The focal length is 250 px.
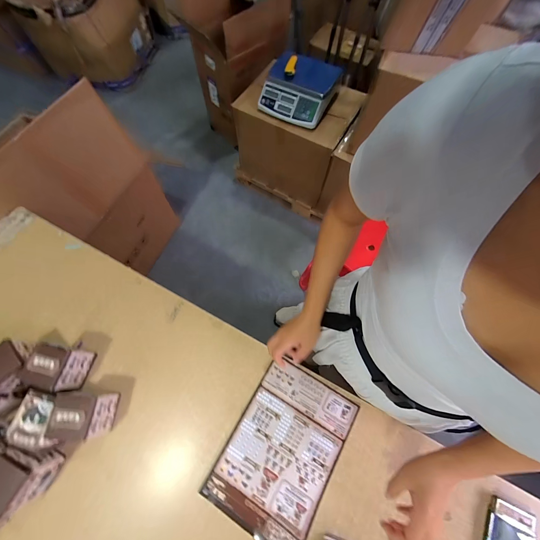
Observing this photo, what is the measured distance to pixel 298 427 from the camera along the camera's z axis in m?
0.528

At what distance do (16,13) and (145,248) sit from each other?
1.899 m

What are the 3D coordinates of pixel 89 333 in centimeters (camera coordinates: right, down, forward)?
(-42.6, 15.1, 59.3)

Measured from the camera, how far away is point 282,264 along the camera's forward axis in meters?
1.473

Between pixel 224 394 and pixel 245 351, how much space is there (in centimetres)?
9.9

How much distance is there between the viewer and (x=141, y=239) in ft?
4.195

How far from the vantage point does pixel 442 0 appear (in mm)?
660

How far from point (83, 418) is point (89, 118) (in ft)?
2.826

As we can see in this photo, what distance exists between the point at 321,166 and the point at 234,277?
0.725 m

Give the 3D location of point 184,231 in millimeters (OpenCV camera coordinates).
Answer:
(-506, -226, 1483)

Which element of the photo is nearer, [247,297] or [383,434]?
[383,434]

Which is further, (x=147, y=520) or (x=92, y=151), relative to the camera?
(x=92, y=151)

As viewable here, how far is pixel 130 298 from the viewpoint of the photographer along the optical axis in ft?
2.022

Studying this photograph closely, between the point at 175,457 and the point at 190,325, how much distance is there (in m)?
0.261

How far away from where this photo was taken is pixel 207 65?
1.351 meters

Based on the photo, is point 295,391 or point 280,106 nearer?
point 295,391

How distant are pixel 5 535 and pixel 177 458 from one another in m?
0.320

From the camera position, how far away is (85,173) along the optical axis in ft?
2.978

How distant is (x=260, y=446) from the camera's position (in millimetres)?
516

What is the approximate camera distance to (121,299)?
24.15 inches

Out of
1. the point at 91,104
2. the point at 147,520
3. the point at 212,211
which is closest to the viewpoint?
the point at 147,520

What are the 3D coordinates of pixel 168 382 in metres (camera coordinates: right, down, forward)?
(-0.224, 0.248, 0.554)

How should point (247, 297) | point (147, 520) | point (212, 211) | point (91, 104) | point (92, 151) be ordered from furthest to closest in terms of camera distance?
1. point (212, 211)
2. point (247, 297)
3. point (92, 151)
4. point (91, 104)
5. point (147, 520)
